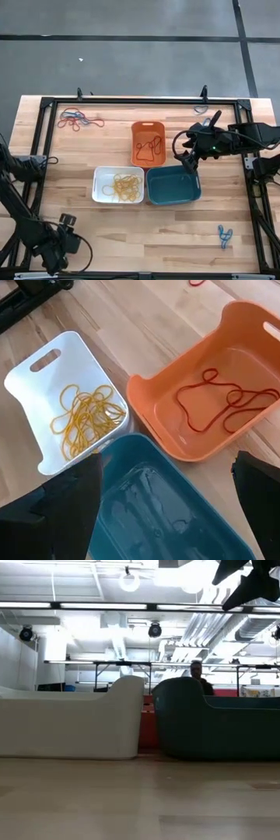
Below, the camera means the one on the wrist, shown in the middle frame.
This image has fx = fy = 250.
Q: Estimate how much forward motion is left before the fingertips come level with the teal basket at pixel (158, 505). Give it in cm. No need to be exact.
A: 18 centimeters in the pointing direction.
